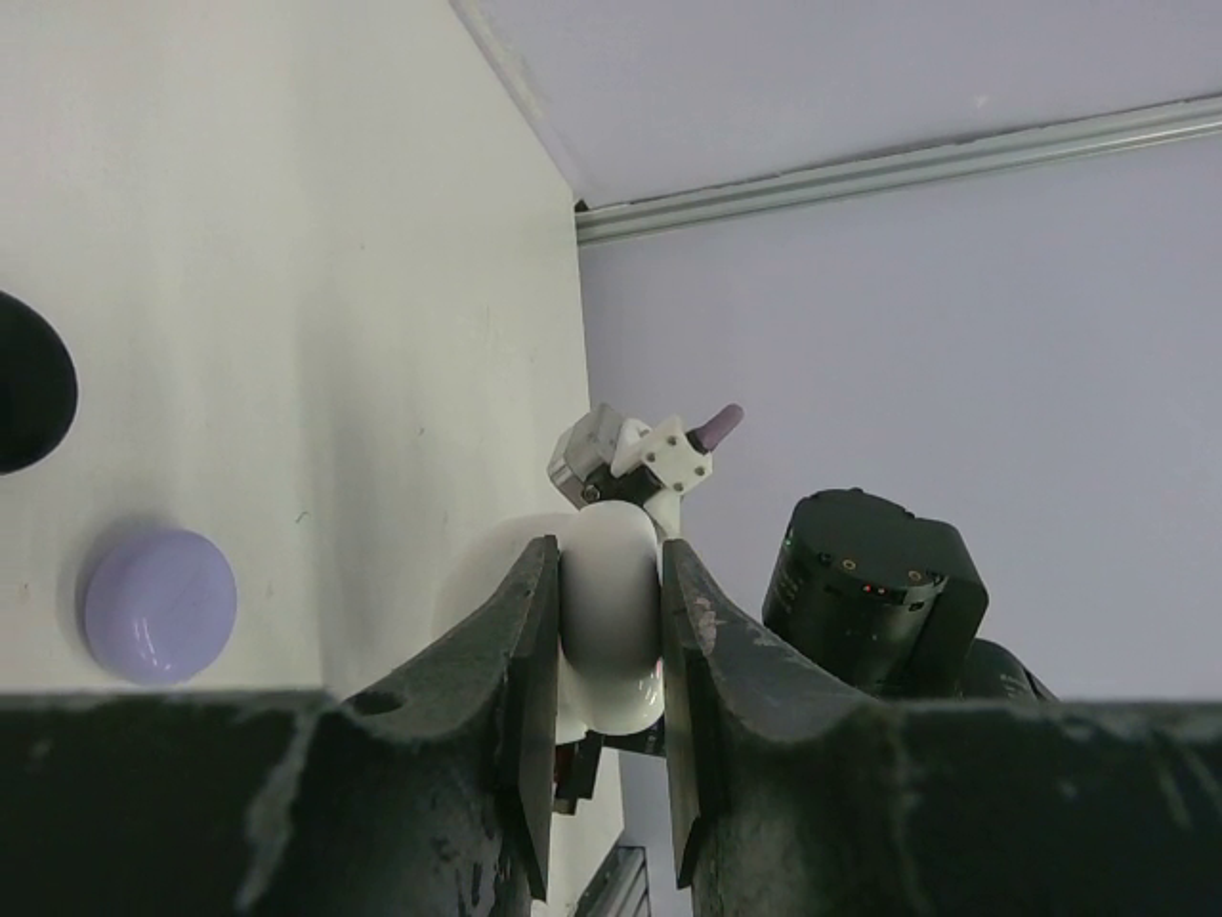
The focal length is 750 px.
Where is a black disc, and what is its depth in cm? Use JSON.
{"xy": [35, 363], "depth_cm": 19.5}
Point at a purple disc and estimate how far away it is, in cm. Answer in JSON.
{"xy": [163, 591], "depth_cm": 22.5}
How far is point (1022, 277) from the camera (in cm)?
78.9
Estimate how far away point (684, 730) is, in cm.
10.0
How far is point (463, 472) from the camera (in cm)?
48.7
